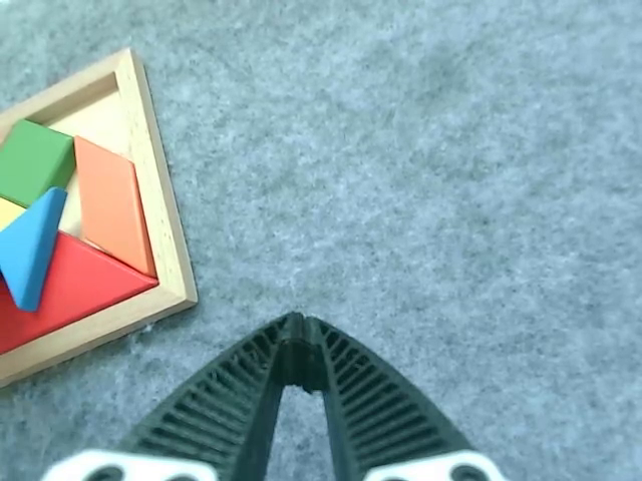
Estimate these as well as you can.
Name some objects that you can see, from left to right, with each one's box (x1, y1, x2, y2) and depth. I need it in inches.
- blue triangle block: [0, 187, 66, 312]; 6.8 in
- green square block: [0, 120, 75, 208]; 7.6 in
- red triangle block: [0, 232, 157, 354]; 6.7 in
- wooden puzzle tray: [0, 50, 197, 387]; 8.0 in
- yellow block: [0, 197, 25, 230]; 7.4 in
- orange parallelogram block: [74, 136, 156, 277]; 6.9 in

